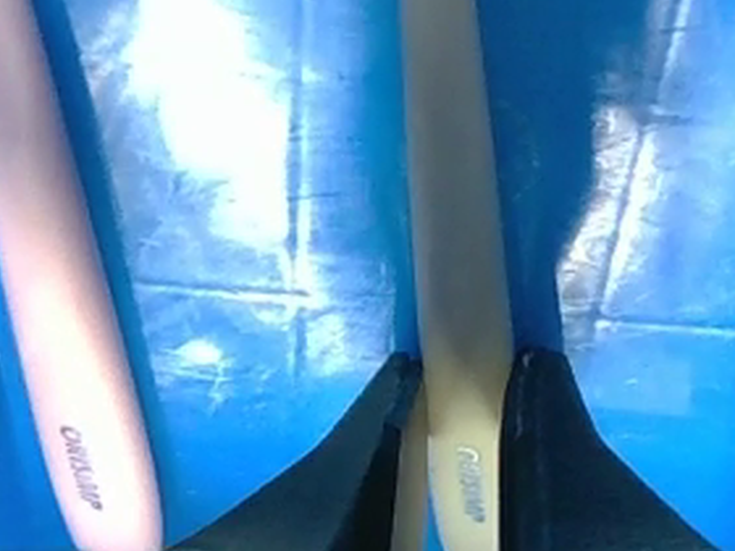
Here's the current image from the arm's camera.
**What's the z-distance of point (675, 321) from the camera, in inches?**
5.6 inches.

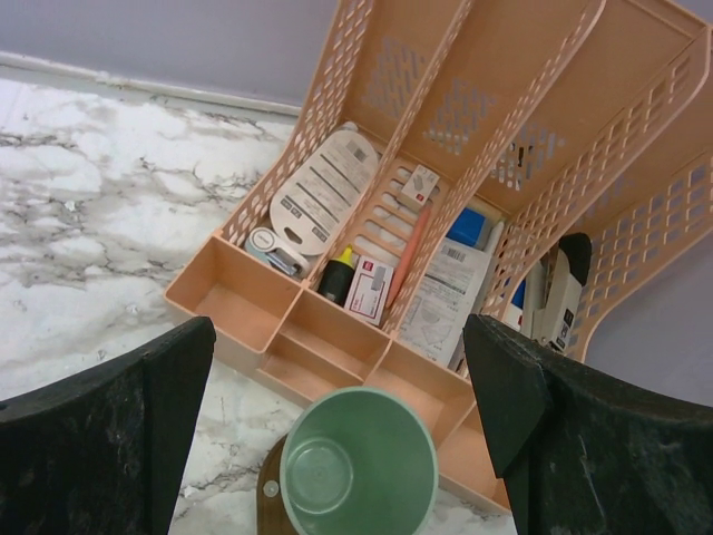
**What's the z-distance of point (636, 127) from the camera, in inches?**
13.1 inches.

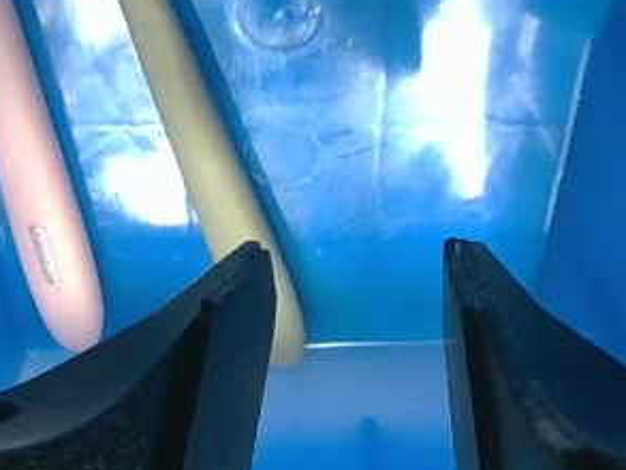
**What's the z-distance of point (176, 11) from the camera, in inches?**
6.3 inches.

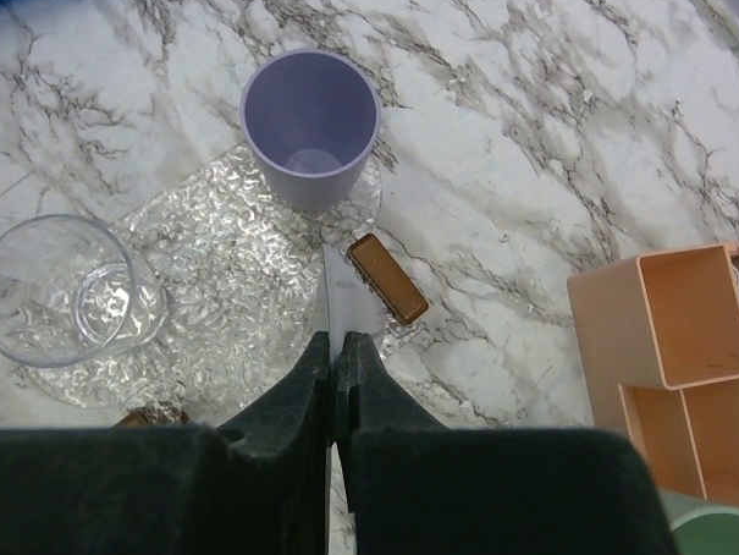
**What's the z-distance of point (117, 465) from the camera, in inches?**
1.3 inches.

